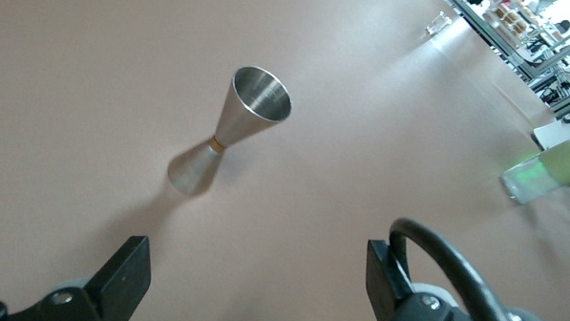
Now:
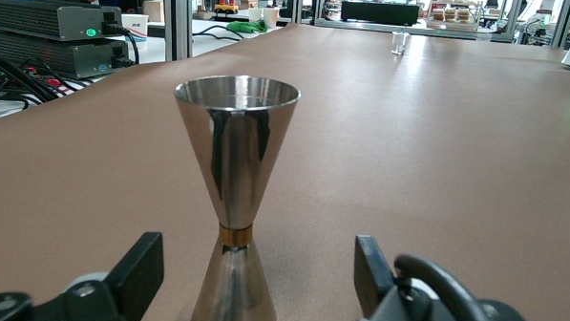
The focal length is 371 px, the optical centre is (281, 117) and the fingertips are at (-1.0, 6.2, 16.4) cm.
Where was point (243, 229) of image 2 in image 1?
[222, 146]
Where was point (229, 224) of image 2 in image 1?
[218, 140]
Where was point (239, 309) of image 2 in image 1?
[197, 174]
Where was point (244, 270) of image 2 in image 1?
[211, 162]
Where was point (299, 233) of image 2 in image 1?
[250, 147]
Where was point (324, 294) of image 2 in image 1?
[240, 189]
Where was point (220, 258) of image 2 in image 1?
[203, 150]
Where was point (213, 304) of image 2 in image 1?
[185, 165]
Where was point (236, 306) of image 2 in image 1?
[196, 173]
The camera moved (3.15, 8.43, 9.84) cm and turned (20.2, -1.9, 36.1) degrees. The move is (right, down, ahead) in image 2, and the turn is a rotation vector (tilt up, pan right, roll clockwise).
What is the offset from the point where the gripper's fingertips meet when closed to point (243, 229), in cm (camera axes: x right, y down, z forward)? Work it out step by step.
Same point in image 1: (222, 146)
Lens distortion: small
Without the rotation = (222, 146) rotated by (-20.2, 1.9, -36.1) degrees = (303, 308)
Parallax in y = 308 - 229 = 79 px
Pixels from centre = 308 - 117 = 191 px
Depth = (focal length × move down - pixels from centre × move ahead) / parallax = (371 × 8.43 - 191 × 9.84) / 79 = (3127.53 - 1879.44) / 79 = 1248.09 / 79 = 15.8 cm
Right of the camera = (x - centre x) × depth / focal length = (243 - 281) × 15.8 / 371 = -1.6 cm
Down from the camera = (y - centre y) × depth / focal length = (229 - 117) × 15.8 / 371 = 4.8 cm
Offset = (right, down, depth) - fingertips = (-1.6, 4.8, 15.8) - (-1.0, 6.2, 16.4) = (-0.6, -1.4, -0.6) cm
Between the fingers? maybe
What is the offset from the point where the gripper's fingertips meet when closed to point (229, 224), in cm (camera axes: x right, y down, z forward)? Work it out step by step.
Same point in image 1: (218, 140)
Lens distortion: small
Without the rotation = (218, 140) rotated by (-20.2, 1.9, -36.1) degrees = (295, 304)
Parallax in y = 304 - 224 = 80 px
Pixels from centre = 304 - 117 = 187 px
Depth = (focal length × move down - pixels from centre × move ahead) / parallax = (371 × 8.43 - 187 × 9.84) / 80 = (3127.53 - 1840.08) / 80 = 1287.45 / 80 = 16.1 cm
Right of the camera = (x - centre x) × depth / focal length = (229 - 281) × 16.1 / 371 = -2.3 cm
Down from the camera = (y - centre y) × depth / focal length = (224 - 117) × 16.1 / 371 = 4.6 cm
Offset = (right, down, depth) - fingertips = (-2.3, 4.6, 16.1) - (-1.0, 6.2, 16.4) = (-1.3, -1.6, -0.3) cm
Between the fingers? maybe
